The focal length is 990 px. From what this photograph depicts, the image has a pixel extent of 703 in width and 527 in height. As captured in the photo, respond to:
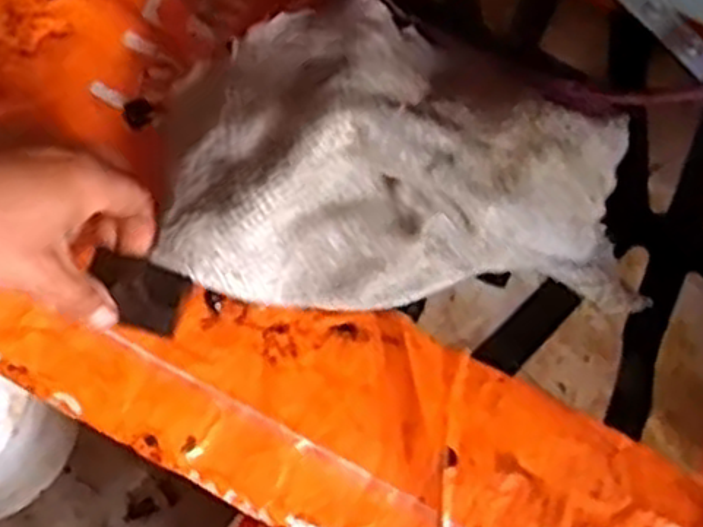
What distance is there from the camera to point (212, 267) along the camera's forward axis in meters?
0.464

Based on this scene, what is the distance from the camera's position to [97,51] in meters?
0.541

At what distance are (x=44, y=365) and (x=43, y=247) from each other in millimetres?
108

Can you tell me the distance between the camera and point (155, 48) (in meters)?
0.547

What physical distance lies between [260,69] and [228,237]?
84 mm

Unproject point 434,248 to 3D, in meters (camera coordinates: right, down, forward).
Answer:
(0.040, -0.007, 0.490)

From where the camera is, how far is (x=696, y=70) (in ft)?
1.948

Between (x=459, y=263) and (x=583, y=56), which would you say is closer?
(x=459, y=263)

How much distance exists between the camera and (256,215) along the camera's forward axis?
455 millimetres

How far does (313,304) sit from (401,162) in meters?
0.093

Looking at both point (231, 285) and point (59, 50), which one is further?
point (59, 50)

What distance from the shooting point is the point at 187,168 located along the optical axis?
472 millimetres

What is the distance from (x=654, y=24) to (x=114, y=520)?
0.516 meters

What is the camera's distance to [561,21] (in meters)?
0.597

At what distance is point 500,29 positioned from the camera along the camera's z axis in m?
0.592

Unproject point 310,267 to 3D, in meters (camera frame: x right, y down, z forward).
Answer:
(-0.020, 0.002, 0.485)

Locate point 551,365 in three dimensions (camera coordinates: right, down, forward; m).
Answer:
(0.098, 0.051, 0.503)

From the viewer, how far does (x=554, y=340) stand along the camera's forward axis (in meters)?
0.507

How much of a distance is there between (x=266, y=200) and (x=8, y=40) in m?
0.196

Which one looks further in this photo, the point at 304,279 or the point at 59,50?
the point at 59,50
